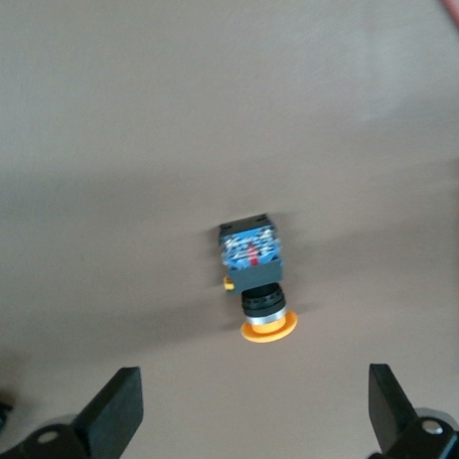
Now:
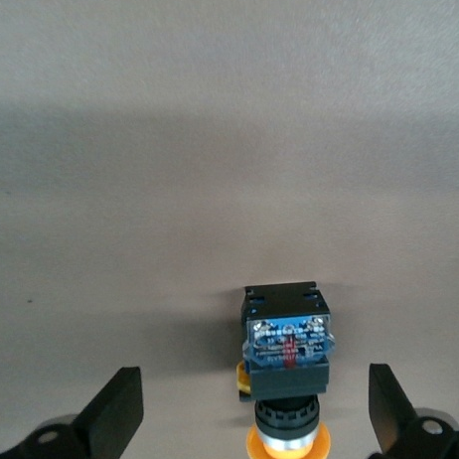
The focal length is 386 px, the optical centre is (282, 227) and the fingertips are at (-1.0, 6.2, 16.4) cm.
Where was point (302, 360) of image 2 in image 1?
[262, 258]
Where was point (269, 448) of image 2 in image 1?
[255, 326]
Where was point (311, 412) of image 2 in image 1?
[277, 296]
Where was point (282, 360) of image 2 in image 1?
[249, 260]
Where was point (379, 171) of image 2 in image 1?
[290, 131]
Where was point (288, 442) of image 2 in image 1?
[265, 317]
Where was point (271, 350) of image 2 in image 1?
[240, 254]
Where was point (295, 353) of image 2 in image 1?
[256, 254]
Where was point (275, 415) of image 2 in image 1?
[253, 301]
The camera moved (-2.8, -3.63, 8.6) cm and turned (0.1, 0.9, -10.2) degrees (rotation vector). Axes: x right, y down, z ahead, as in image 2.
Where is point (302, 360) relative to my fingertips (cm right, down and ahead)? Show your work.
Match in image 1: (262, 258)
Lens distortion: small
Corrected for the turn = (262, 258) rotated by (-0.1, -0.9, 10.2) degrees = (251, 254)
Disparity in y = 254 - 360 = -106 px
Pixels from centre = 254 - 227 = 27 px
Depth = (focal length * move down - pixels from centre * move ahead) / disparity = (386 * (-3.63) - 27 * 8.6) / (-106) = (-1401.18 - 232.2) / (-106) = -1633.38 / (-106) = 15.4 cm
Right of the camera = (x - centre x) * depth / focal length = (302 - 282) * 15.4 / 386 = 0.8 cm
Down from the camera = (y - centre y) * depth / focal length = (360 - 227) * 15.4 / 386 = 5.3 cm
Offset = (right, down, depth) - fingertips = (0.8, 5.3, 15.4) - (-1.0, 6.2, 16.4) = (1.8, -0.9, -1.0) cm
Between the fingers? yes
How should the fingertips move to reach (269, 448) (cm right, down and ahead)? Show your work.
Match in image 1: (255, 326)
Lens distortion: small
Corrected for the turn = (255, 326) rotated by (-0.1, -0.9, 10.2) degrees = (232, 320)
Disparity in y = 320 - 448 = -128 px
Pixels from centre = 320 - 227 = 93 px
Depth = (focal length * move down - pixels from centre * move ahead) / disparity = (386 * (-3.63) - 93 * 8.6) / (-128) = (-1401.18 - 799.8) / (-128) = -2200.98 / (-128) = 17.2 cm
Right of the camera = (x - centre x) * depth / focal length = (269 - 282) * 17.2 / 386 = -0.6 cm
Down from the camera = (y - centre y) * depth / focal length = (448 - 227) * 17.2 / 386 = 9.8 cm
Offset = (right, down, depth) - fingertips = (-0.6, 9.8, 17.2) - (-1.0, 6.2, 16.4) = (0.4, 3.6, 0.8) cm
Between the fingers? no
